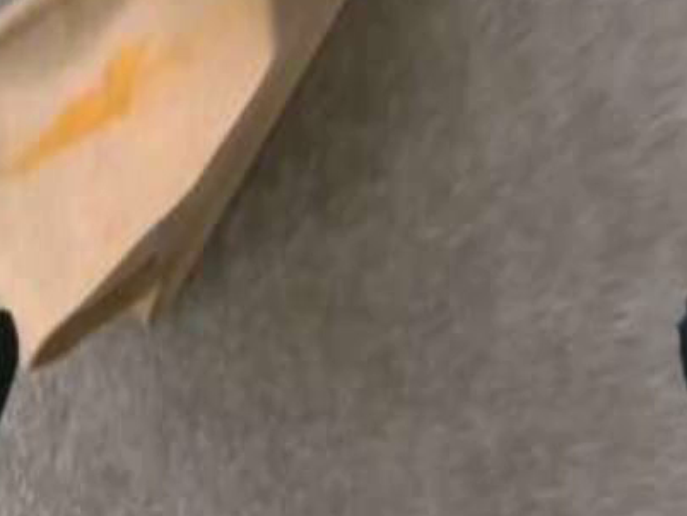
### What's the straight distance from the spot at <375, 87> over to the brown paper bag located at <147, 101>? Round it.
approximately 0.07 m

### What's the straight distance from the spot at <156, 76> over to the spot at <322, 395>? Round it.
approximately 0.09 m

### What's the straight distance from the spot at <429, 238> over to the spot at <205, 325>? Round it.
approximately 0.08 m

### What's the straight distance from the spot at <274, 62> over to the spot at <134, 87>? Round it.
approximately 0.04 m

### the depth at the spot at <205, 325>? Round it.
approximately 0.28 m

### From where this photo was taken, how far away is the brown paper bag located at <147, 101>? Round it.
approximately 0.24 m

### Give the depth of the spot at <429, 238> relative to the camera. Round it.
approximately 0.27 m

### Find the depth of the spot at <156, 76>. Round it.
approximately 0.25 m

